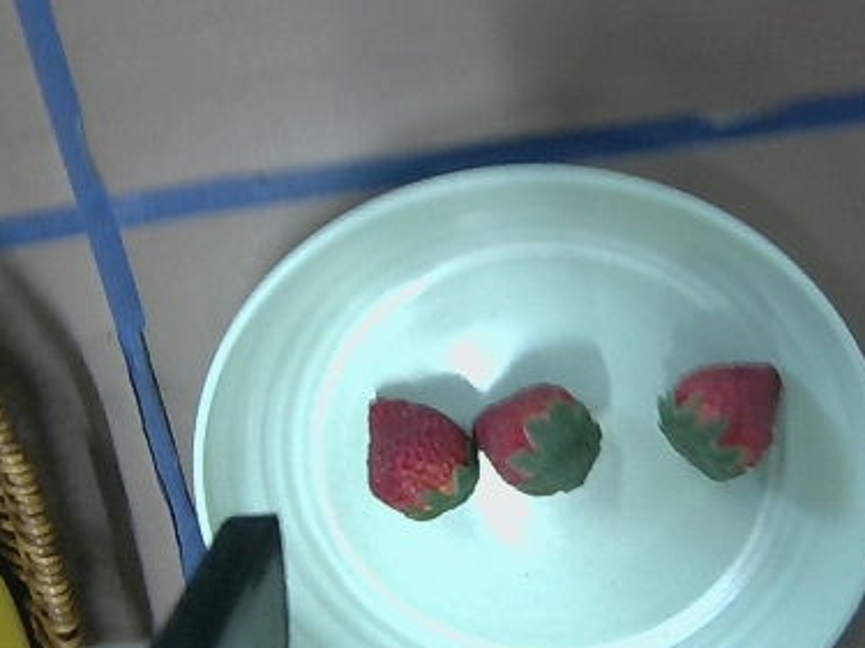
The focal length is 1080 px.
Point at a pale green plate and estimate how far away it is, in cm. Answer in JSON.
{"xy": [584, 635], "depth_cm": 34.4}
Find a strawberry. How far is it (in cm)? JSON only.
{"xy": [718, 416], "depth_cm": 28.9}
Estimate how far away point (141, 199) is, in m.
0.309
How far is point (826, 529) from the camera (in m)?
0.317
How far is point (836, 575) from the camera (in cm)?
31.9
